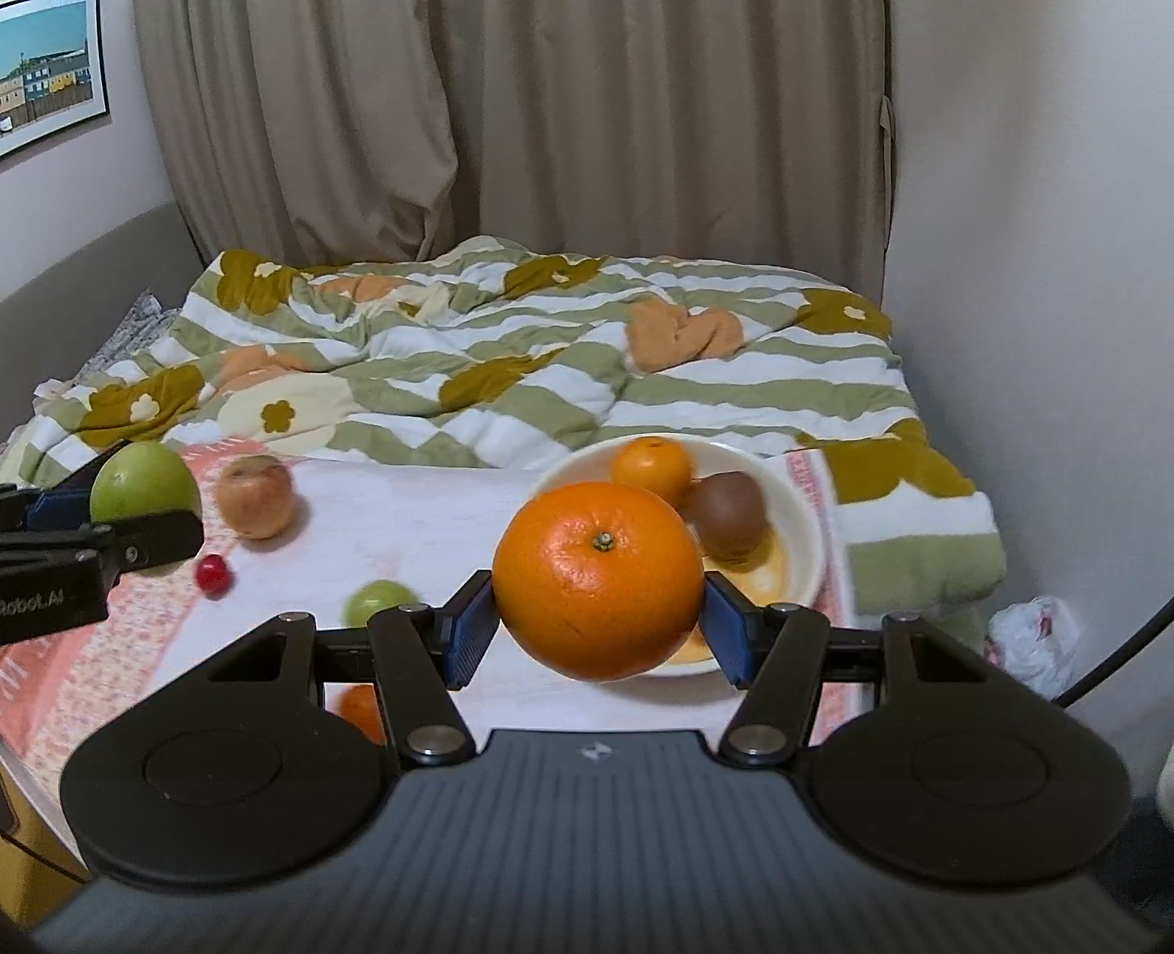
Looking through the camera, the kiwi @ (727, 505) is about 340 millimetres away.
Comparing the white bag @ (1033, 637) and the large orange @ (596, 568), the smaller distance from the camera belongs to the large orange.
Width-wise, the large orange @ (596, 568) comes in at 49 millimetres.
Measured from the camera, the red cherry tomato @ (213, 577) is 337 millimetres away.
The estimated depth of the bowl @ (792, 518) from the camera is 348 millimetres.
